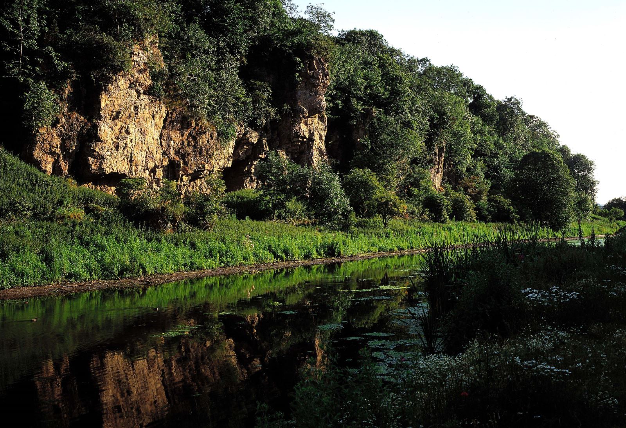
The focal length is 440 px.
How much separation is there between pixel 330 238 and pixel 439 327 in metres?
18.2

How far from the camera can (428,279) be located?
10406 mm

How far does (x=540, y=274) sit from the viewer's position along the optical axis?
10273mm

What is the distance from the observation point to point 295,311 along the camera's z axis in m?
12.1

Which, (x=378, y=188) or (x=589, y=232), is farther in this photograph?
(x=589, y=232)

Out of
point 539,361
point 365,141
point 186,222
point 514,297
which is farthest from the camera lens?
point 365,141

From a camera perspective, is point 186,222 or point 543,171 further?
point 543,171

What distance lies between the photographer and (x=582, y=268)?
34.1ft

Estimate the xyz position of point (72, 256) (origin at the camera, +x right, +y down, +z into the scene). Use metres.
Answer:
(-8.70, 1.53, 16.12)

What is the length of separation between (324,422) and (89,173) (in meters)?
24.6

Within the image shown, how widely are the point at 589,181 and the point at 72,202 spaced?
256 feet

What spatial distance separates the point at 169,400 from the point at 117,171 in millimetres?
22158

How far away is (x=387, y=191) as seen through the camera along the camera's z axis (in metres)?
36.6

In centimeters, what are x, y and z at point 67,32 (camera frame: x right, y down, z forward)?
(-1306, -963, 2362)

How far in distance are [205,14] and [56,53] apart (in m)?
14.5

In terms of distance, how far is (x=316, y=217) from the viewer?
31719mm

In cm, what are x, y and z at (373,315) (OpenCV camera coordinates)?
(157, 265, 1163)

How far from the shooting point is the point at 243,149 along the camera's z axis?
117 ft

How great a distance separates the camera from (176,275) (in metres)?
18.1

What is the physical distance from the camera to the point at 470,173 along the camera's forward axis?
63.6 m

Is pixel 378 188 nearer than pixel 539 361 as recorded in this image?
No

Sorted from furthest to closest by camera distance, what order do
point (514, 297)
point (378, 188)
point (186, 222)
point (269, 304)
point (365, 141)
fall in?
point (365, 141) → point (378, 188) → point (186, 222) → point (269, 304) → point (514, 297)

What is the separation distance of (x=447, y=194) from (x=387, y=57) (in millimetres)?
17782
